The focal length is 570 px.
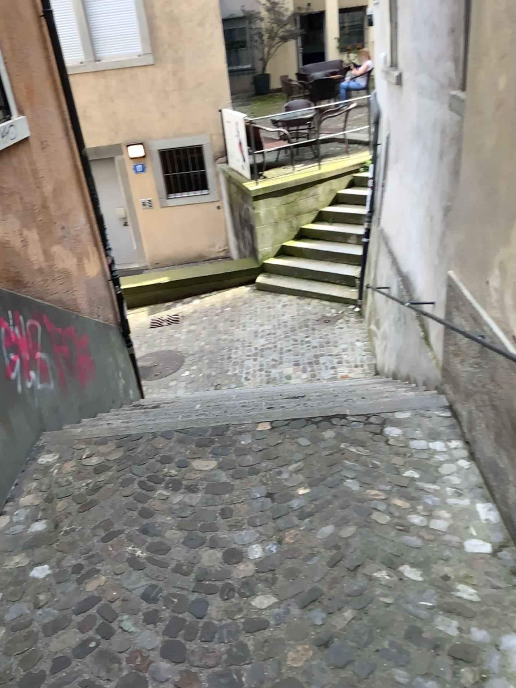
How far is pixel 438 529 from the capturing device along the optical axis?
2.45 m

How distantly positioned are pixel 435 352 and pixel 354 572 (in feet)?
6.13

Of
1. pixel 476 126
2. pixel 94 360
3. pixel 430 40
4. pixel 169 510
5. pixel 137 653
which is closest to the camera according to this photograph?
pixel 137 653

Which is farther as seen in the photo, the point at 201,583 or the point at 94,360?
the point at 94,360

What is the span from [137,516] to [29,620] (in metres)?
0.63

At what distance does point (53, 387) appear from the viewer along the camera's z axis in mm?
3734

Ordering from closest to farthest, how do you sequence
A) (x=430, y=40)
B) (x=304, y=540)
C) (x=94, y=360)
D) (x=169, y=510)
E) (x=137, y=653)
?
(x=137, y=653) → (x=304, y=540) → (x=169, y=510) → (x=430, y=40) → (x=94, y=360)

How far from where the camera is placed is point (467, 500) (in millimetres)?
2586

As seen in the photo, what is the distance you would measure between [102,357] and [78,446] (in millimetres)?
1360

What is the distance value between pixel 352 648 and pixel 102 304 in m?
3.42

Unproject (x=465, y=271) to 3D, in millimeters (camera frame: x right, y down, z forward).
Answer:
(953, -298, 2611)

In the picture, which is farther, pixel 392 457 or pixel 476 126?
pixel 392 457

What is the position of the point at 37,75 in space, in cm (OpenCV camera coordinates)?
(-146, -175, 381)

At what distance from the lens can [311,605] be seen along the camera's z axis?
2.19 meters

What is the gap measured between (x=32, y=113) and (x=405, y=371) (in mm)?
3323

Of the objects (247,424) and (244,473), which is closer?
(244,473)

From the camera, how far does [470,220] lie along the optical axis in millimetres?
2494

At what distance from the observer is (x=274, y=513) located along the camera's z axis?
265 cm

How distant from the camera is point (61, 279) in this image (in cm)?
433

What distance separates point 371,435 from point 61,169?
3158 millimetres

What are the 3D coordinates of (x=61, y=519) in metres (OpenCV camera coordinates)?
(-0.94, 0.88, 2.76)

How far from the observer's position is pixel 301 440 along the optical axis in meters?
3.15

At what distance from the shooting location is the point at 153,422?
3426 millimetres
